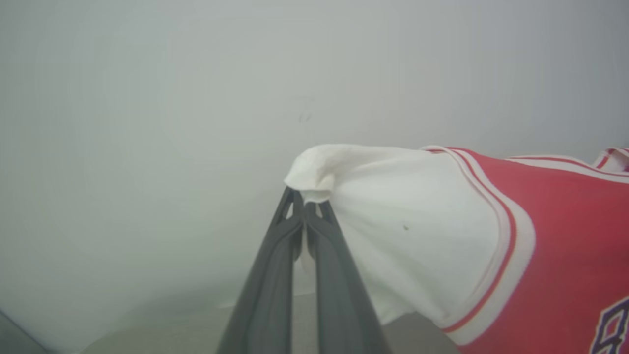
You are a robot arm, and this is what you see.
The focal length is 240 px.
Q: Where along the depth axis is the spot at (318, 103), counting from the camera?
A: ~37 centimetres
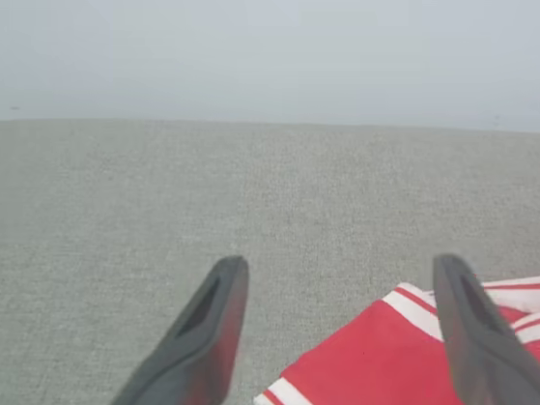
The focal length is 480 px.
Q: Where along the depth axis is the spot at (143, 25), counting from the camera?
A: ~60 centimetres
